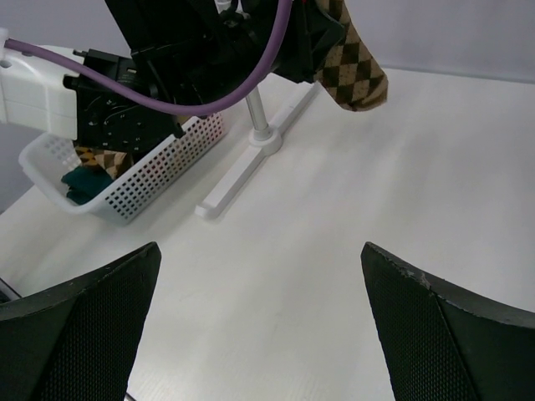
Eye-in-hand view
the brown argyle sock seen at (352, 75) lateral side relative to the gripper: Right.
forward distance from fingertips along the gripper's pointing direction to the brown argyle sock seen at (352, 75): 29.9 cm.
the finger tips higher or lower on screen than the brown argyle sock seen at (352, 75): Lower.
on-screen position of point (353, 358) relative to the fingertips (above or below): Below.
